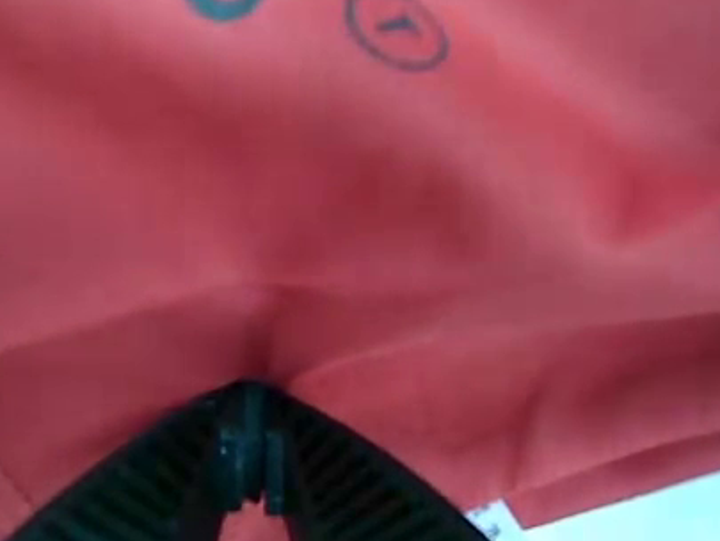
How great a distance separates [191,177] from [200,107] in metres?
0.011

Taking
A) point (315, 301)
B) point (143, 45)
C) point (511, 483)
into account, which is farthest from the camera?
point (511, 483)

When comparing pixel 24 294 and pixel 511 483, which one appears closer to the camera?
pixel 24 294

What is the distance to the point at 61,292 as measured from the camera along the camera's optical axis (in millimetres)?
118

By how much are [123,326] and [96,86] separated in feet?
0.123

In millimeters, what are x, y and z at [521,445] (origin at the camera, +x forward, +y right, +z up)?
(160, 32, -34)

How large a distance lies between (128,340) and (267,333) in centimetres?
2.3

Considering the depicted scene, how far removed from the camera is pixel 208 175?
0.119 m

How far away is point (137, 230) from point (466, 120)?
0.053 meters

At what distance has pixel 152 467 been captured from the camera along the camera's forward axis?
105 millimetres

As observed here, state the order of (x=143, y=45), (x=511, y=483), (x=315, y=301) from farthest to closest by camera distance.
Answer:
(x=511, y=483), (x=315, y=301), (x=143, y=45)

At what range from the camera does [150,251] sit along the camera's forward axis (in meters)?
0.121

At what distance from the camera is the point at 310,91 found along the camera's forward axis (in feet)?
0.381

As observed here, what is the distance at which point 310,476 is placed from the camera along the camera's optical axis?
0.105 meters

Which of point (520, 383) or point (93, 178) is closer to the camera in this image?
point (93, 178)

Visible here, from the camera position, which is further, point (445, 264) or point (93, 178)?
point (445, 264)

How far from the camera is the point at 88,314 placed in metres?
0.121

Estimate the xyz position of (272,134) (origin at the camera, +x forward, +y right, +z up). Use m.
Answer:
(0.118, -0.013, 0.020)

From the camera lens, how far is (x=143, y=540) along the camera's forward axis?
0.092m

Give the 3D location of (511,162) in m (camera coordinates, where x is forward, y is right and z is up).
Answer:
(0.130, 0.024, 0.017)

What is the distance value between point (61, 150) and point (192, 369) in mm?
41

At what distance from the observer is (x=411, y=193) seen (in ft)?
0.423

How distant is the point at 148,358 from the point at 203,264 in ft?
0.059
